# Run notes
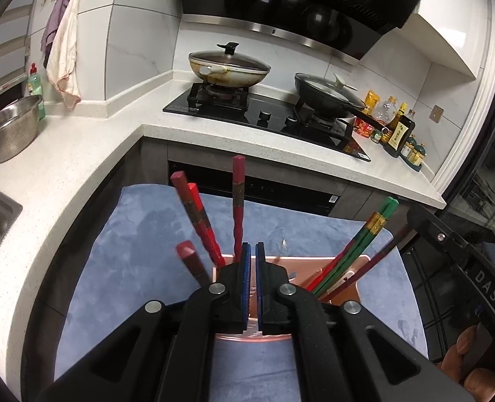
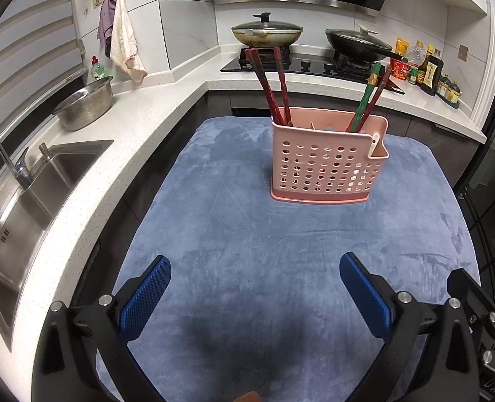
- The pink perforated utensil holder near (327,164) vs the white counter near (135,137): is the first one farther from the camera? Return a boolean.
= False
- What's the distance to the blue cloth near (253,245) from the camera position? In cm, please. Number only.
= 30.9
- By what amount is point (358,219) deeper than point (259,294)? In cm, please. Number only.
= 5.8
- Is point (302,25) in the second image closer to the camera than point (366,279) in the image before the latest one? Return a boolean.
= False
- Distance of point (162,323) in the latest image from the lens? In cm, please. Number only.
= 23.9
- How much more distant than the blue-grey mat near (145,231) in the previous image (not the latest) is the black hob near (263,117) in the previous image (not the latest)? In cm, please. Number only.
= 30.7
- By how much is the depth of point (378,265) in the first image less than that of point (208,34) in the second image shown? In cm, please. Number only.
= 43.5
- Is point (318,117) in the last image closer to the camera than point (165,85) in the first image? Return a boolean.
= True
